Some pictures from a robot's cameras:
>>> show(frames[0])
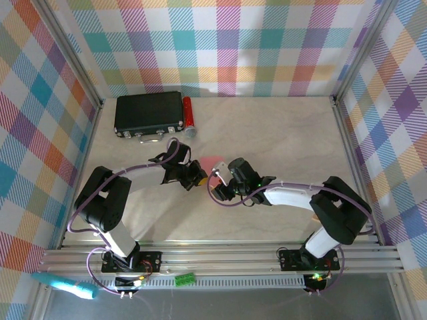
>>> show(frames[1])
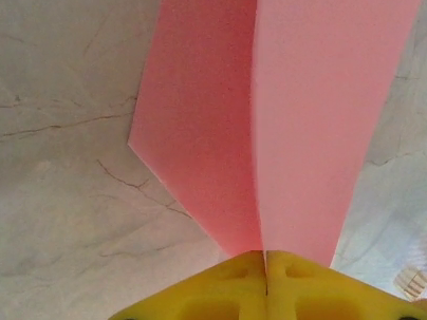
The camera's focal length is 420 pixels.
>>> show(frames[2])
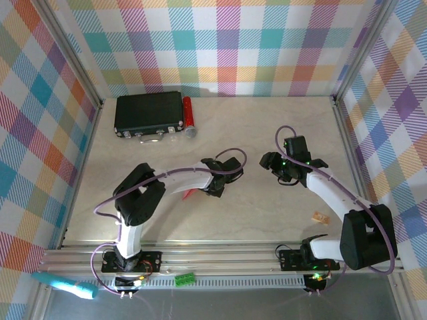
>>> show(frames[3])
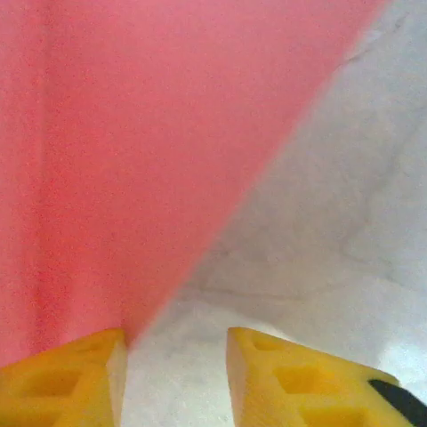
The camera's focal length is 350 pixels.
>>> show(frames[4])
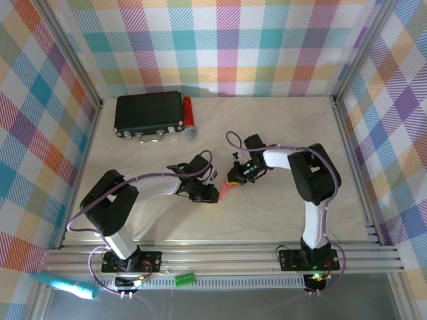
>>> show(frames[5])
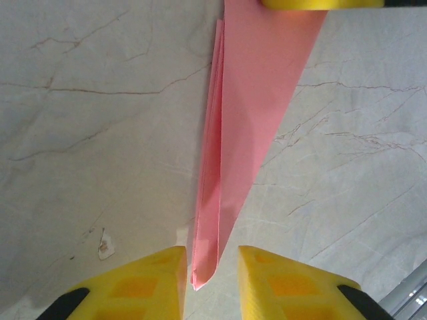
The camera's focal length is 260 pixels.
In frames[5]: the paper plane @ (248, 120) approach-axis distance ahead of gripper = 3.0cm
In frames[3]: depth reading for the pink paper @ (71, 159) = 11.9cm
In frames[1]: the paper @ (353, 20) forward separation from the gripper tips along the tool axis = 6.6cm
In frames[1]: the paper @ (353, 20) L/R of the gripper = Right
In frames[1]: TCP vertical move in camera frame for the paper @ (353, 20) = Up
